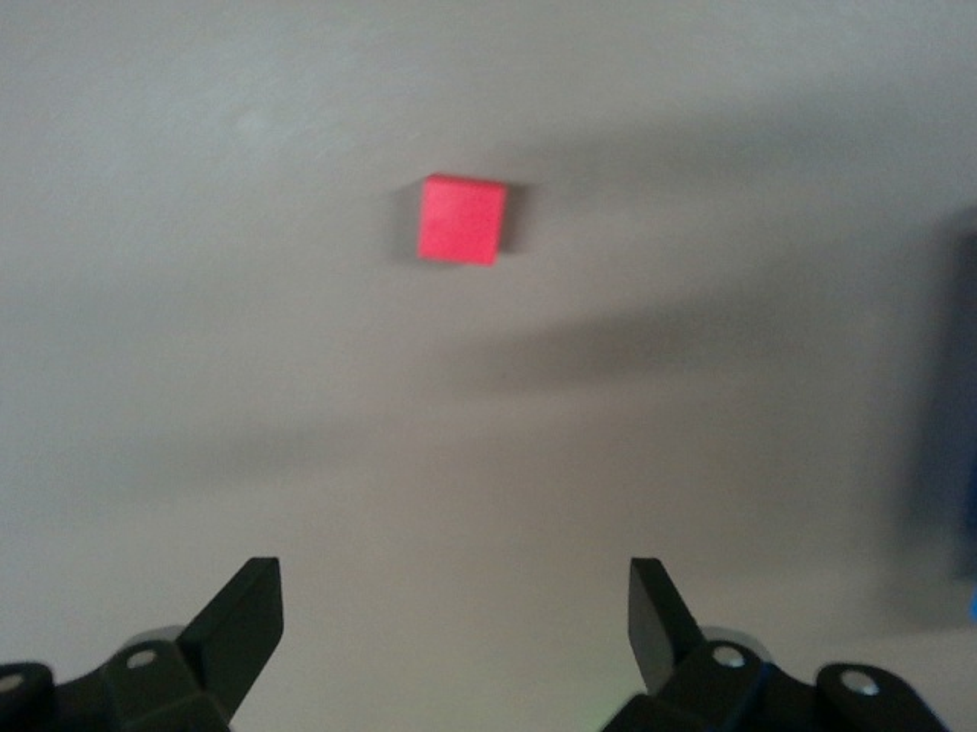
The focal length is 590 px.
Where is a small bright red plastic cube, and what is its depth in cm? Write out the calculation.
Pixel: (463, 209)
Endpoints: (454, 261), (466, 179)
Size in the image = sqrt((466 - 454)**2 + (261 - 179)**2) = 83 px
True size ~ 3.7 cm
Distance = focal length * true size / size in the image = 590 * 3.7 / 83 = 26.3 cm
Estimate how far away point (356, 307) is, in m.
0.313
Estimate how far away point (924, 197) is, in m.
0.289
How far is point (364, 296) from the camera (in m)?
0.311
